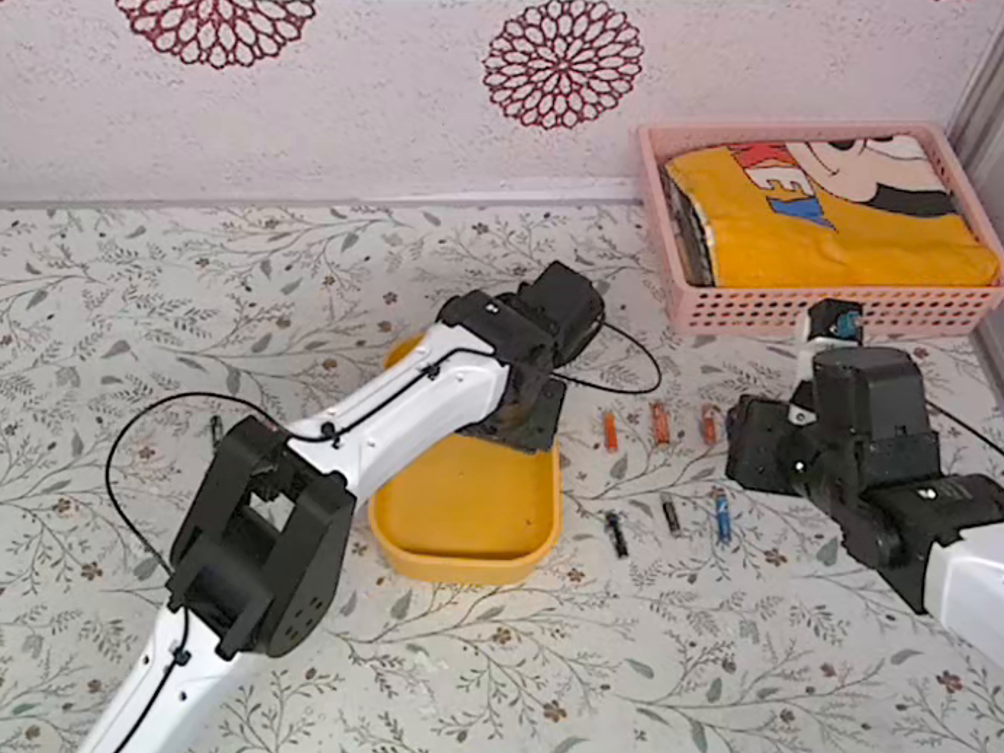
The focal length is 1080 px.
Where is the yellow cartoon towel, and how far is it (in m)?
(833, 212), 1.132 m
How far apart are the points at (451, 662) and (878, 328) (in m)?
0.57
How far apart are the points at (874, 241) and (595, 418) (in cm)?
34.0
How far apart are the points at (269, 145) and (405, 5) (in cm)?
23.4
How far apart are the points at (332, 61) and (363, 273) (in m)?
0.23
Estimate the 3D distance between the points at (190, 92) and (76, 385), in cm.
33.6
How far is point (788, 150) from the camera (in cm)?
119.0
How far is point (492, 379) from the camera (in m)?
0.75
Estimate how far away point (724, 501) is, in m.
1.00
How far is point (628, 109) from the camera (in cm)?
120.1
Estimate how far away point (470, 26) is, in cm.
111.7
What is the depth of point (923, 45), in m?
1.14
